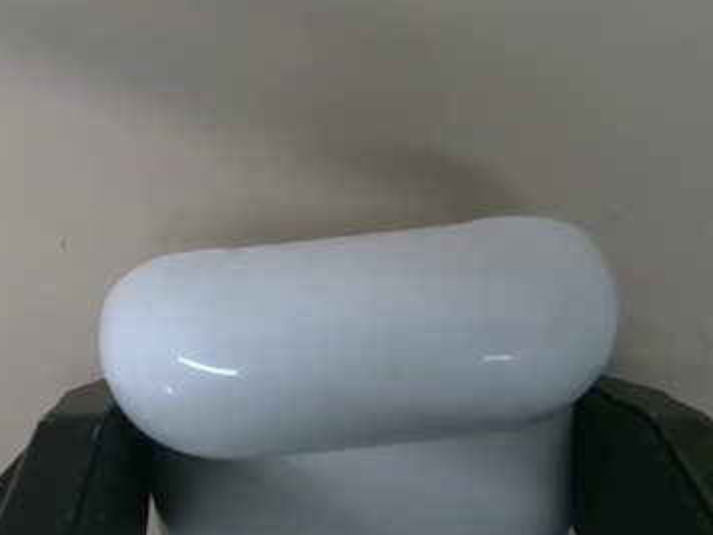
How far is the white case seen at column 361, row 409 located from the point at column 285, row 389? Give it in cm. roughly 0.8cm
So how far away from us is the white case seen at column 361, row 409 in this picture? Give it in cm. Approximately 7.6cm.
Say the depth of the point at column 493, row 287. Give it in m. About 0.078m.
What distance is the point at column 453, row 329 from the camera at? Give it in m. I'd estimate 0.076m.
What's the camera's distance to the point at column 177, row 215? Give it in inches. 3.8in.
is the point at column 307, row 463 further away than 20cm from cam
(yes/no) No
